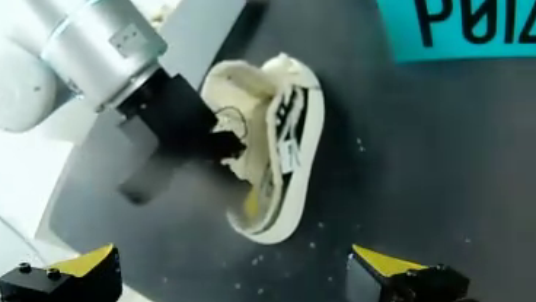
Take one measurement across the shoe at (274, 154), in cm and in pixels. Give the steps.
True size ≈ 19.5 cm
Endpoints: (257, 66), (291, 236)
Apparent size = √((291 - 257)² + (236 - 66)²) = 173 px
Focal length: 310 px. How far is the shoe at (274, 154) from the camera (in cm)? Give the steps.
Depth = focal length × true size / apparent size = 310 × 19.5 / 173 = 34.9 cm
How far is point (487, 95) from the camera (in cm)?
27.5
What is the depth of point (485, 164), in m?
0.247
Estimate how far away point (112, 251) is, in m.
0.099
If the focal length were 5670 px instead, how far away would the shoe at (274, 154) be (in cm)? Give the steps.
Depth = focal length × true size / apparent size = 5670 × 19.5 / 173 = 639.1 cm
